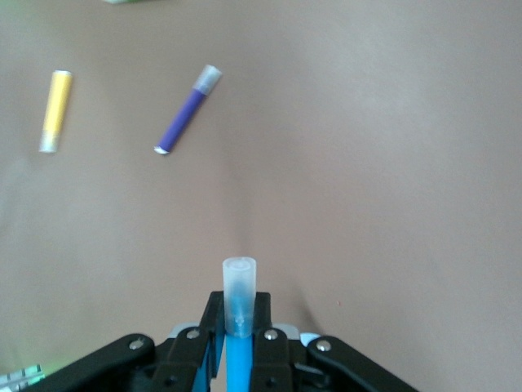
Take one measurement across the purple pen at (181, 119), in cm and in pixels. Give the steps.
True size ≈ 13.2 cm
Endpoints: (161, 153), (215, 67)
Size in the image = √((215 - 161)² + (153 - 67)²) = 102 px
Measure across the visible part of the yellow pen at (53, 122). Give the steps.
True size ≈ 13.4 cm
Endpoints: (48, 153), (63, 71)
Size in the image = √((63 - 48)² + (153 - 71)²) = 83 px
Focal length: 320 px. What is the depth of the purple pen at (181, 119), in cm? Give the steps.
Depth = focal length × true size / size in the image = 320 × 13.2 / 102 = 41.4 cm
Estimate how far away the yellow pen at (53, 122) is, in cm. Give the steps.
Depth = focal length × true size / size in the image = 320 × 13.4 / 83 = 51.7 cm
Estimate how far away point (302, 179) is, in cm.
35.7
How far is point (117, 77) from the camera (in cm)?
46.8
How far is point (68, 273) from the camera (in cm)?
48.6
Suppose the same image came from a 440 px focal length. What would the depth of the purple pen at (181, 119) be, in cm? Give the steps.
Depth = focal length × true size / size in the image = 440 × 13.2 / 102 = 56.9 cm
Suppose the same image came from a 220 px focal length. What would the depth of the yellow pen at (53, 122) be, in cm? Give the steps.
Depth = focal length × true size / size in the image = 220 × 13.4 / 83 = 35.5 cm
